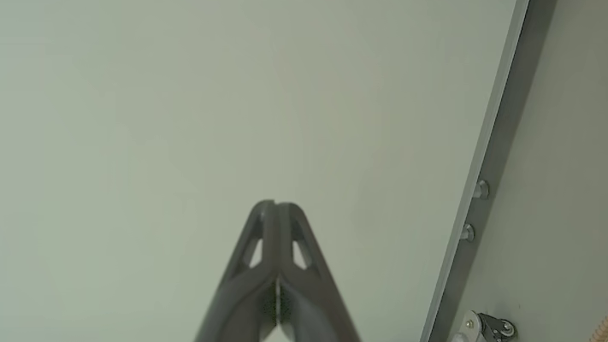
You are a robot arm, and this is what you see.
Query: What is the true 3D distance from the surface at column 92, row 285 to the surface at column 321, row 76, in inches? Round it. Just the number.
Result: 22
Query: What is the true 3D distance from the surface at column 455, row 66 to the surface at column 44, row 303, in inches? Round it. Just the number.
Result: 33
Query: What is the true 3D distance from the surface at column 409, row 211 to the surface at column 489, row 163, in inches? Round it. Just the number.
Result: 8
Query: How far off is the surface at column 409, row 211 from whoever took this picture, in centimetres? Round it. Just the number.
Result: 79
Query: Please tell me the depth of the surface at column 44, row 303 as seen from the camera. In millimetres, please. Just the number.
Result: 747
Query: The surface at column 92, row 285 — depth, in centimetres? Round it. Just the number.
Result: 74
